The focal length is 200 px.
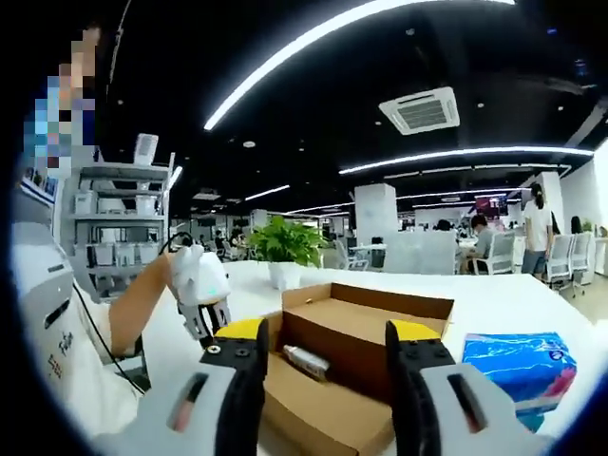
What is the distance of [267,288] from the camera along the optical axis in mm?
891

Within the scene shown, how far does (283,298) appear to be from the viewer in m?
0.39

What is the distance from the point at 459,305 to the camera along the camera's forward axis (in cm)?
49.6

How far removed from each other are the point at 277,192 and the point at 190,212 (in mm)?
2685

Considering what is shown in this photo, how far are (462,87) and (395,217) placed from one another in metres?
4.08

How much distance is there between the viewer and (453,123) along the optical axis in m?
2.10

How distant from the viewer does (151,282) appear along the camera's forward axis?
0.24 m

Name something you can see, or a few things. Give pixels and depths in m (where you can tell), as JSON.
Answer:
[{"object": "potted plant", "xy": [284, 250], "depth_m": 0.839}, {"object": "blue soft pack", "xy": [518, 364]}, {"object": "box", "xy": [371, 323], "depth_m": 0.312}]

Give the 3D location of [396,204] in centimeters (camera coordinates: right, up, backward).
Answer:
(224.7, 78.3, -547.5)

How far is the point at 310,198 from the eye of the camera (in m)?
5.47

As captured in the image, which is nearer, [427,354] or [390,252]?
[427,354]

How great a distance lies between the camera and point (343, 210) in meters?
5.49

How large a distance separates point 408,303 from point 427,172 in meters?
4.92

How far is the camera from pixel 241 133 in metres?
2.88

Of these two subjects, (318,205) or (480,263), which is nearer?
(480,263)

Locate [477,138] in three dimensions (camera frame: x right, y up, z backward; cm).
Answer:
(278.7, 164.8, -241.1)

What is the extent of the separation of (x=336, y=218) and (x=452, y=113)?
401.2 cm

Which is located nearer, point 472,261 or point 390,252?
point 390,252
